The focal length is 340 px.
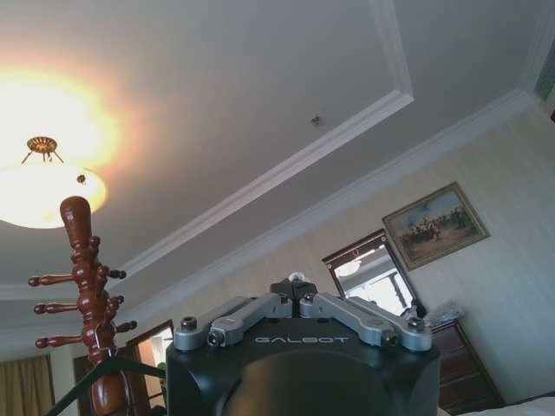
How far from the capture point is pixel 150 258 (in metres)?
3.687

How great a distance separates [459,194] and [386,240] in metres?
0.833

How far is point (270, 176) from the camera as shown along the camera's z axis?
3170 mm

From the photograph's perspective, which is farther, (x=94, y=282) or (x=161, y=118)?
(x=161, y=118)

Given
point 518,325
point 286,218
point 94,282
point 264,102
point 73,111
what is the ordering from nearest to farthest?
point 94,282 → point 73,111 → point 264,102 → point 518,325 → point 286,218

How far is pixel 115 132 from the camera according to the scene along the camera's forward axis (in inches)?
81.12

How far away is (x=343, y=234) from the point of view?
3.810 metres

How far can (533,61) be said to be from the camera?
278.6 cm

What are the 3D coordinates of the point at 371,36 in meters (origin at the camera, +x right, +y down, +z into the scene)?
(0.623, -1.104, 2.136)

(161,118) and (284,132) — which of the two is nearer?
(161,118)

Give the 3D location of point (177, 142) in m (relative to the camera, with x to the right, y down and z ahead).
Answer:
(-0.662, -0.472, 2.345)

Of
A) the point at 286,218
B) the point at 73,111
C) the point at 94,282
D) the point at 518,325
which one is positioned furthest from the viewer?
the point at 286,218

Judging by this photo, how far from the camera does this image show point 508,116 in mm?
3260

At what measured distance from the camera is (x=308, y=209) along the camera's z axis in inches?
156.42

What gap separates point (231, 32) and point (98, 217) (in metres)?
1.917

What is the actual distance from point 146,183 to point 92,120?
0.784 metres

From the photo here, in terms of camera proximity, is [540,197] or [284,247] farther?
[284,247]

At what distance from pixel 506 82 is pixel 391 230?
1.707m

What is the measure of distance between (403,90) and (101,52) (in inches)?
84.97

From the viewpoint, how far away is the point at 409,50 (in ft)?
7.203

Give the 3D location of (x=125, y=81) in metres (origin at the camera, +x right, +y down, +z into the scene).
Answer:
(-0.776, -0.682, 1.771)

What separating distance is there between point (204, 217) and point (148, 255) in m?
0.824

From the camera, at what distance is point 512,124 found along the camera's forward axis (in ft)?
10.624
